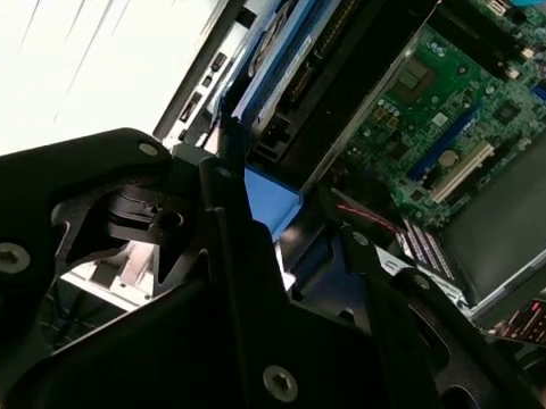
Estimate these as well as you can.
Q1. Tell me the distance from the viewpoint to the surface at x=83, y=67.
A1. The camera is separated from the surface at x=83, y=67 by 477 millimetres.

Q2. Kindly provide the distance between the surface at x=124, y=78 and the surface at x=63, y=198.
A2. distance from the surface at x=124, y=78 to the surface at x=63, y=198 is roughly 444 millimetres

Q3. I'd like the distance from the camera to the surface at x=267, y=284.
A3. The z-distance from the camera to the surface at x=267, y=284 is 83 millimetres.

Q4. Can you tell how far the surface at x=63, y=198 is from the camera?
A4. The surface at x=63, y=198 appears at a camera distance of 81 millimetres.

Q5. Figure out whether the surface at x=294, y=273 or the surface at x=124, y=78 is nearer the camera.
A5. In the comparison between the surface at x=124, y=78 and the surface at x=294, y=273, the closer to the camera is the surface at x=294, y=273.

Q6. I want the one farther from the camera, the surface at x=431, y=166 or the surface at x=80, y=14.
A6. Between the surface at x=80, y=14 and the surface at x=431, y=166, the one that lies farther from the camera is the surface at x=431, y=166.

